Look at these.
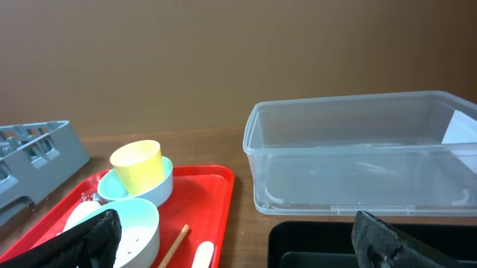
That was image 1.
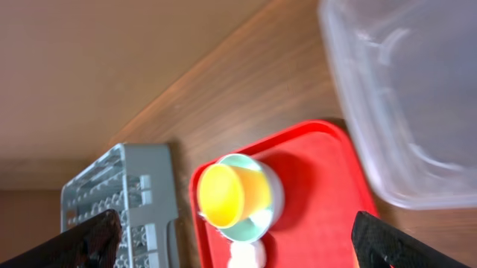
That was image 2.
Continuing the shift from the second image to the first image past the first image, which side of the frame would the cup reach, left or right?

left

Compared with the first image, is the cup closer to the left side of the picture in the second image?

no

